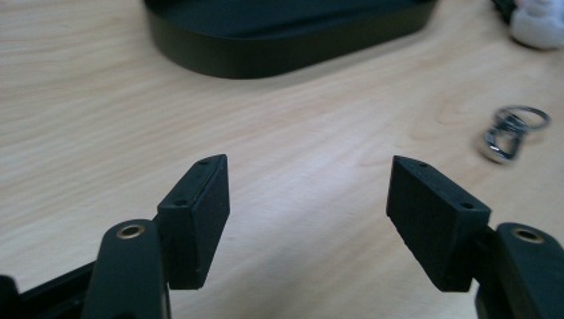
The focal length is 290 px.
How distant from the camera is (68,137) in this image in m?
0.162

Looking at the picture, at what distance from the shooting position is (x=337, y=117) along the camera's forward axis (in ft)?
0.630

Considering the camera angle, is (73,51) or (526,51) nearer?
(73,51)

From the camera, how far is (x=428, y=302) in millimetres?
125

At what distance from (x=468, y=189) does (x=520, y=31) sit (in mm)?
223

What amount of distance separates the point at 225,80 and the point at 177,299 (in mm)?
144

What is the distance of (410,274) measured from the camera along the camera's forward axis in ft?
0.432

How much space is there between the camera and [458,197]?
2.87 inches

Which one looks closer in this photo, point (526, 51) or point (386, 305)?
point (386, 305)

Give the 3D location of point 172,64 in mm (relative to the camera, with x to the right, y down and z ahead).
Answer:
(-80, -70, 210)

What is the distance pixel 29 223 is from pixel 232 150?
9.9 centimetres

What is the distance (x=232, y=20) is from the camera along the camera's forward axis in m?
0.253

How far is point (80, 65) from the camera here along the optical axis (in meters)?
0.200

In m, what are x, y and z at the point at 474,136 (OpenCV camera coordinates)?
(0.130, -0.016, 0.194)

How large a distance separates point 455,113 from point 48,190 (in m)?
0.253

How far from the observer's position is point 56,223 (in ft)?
0.429

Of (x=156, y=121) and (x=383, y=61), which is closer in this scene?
(x=156, y=121)

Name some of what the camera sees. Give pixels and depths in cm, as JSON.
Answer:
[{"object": "key clip", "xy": [512, 130], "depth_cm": 19.0}]
